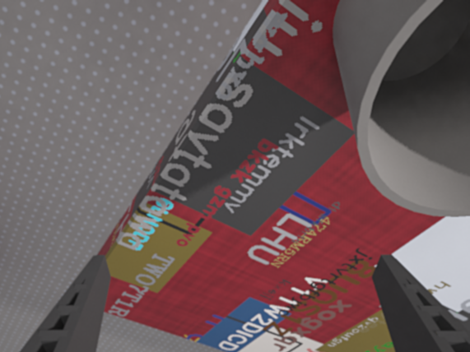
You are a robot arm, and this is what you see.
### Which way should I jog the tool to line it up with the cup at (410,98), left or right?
Should be right.

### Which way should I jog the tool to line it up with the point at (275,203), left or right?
Should be right.

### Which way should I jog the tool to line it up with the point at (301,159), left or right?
Should be right.

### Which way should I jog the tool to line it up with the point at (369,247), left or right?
Should be right.

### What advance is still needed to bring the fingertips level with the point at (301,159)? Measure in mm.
The point at (301,159) is 89 mm ahead.

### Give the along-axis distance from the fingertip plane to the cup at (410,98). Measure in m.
I'd say 0.069 m.

